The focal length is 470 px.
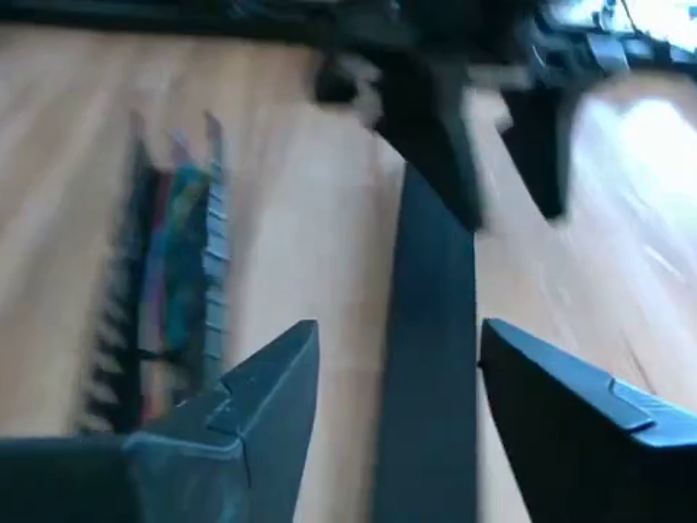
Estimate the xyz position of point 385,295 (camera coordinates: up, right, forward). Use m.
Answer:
(-0.020, 0.022, 0.279)

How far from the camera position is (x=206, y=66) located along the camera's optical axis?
44.5 cm

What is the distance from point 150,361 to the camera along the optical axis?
0.240m

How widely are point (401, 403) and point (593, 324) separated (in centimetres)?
13.2

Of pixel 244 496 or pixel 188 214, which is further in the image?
pixel 188 214

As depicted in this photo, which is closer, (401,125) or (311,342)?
(311,342)

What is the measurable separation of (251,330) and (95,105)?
26.1 centimetres

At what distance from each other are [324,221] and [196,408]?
258 mm

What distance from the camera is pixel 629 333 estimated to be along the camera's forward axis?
10.87 inches

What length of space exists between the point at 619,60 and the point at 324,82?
167 mm

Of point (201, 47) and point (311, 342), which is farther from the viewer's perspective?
point (201, 47)

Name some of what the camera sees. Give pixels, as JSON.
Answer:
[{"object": "cables", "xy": [179, 218]}]

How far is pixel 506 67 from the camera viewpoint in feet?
0.763

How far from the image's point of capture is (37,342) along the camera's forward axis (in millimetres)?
242

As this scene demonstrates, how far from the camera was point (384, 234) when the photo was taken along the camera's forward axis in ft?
1.029

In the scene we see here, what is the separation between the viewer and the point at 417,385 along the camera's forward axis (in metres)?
0.243

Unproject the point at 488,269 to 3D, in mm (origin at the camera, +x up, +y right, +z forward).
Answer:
(-5, 90, 300)

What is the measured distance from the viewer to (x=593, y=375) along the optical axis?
75 millimetres
